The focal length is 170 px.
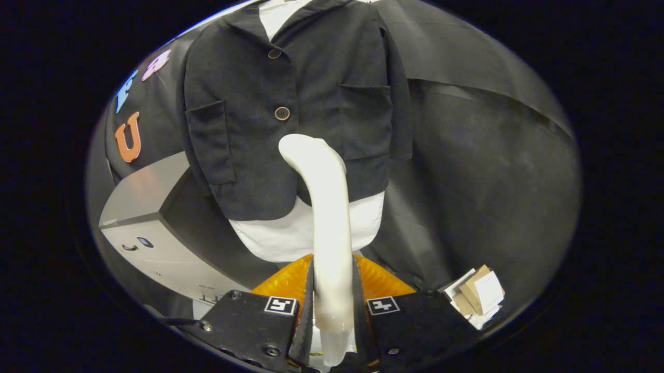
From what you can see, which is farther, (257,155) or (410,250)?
(410,250)

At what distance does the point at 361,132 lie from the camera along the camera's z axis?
0.26 m

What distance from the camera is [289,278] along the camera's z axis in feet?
0.31

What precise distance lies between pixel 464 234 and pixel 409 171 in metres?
0.40

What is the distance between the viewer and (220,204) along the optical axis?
0.832 feet

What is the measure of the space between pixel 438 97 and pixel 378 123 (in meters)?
0.35

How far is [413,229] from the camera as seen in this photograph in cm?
82.0

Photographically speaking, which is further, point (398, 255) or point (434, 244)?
point (398, 255)

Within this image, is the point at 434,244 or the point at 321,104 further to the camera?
the point at 434,244

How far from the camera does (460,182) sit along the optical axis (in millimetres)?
452

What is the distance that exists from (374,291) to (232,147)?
267 mm

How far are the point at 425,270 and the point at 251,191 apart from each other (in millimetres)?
1062

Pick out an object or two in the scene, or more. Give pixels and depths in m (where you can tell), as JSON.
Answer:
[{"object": "dark jacket", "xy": [290, 103], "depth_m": 0.205}, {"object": "white shirt", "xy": [270, 238], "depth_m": 0.316}, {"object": "grey box-like cabinet", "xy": [150, 217]}, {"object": "garment steamer", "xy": [324, 217], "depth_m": 0.127}]

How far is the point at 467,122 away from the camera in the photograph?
33.2 cm

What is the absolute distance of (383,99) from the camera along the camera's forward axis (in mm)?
232

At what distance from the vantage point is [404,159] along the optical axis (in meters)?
0.36

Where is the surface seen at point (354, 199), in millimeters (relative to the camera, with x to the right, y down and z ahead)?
(33, 22, 321)

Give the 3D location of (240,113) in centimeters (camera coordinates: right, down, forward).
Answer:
(-13.9, -12.7, 18.8)
